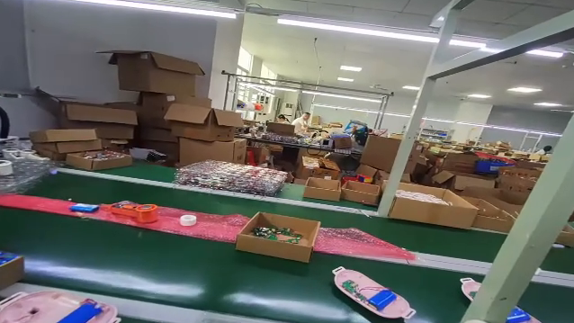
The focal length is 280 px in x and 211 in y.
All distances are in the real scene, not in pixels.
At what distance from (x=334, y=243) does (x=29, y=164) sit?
1.418 metres

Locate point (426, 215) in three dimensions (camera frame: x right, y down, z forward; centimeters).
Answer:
(58.7, 30.2, 113.9)

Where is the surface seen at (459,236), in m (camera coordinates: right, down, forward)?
(0.762, 0.441, 1.183)

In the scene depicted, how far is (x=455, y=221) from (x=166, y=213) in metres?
1.126

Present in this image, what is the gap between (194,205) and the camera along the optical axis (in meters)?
1.367

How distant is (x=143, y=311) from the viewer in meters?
0.518

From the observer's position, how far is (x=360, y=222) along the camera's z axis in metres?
1.181

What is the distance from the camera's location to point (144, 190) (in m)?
1.310

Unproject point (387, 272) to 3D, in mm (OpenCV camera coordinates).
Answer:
(428, 622, 1151)

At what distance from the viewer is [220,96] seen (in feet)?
13.294

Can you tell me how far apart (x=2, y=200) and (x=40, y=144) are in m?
0.642

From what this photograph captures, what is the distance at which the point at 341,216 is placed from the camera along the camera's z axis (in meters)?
1.231

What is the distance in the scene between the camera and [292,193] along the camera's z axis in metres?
1.417

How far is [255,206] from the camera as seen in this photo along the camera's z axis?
138.0 centimetres

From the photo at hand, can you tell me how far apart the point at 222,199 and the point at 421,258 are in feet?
2.931

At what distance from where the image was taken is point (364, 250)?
866mm

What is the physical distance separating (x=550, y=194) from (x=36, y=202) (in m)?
1.359
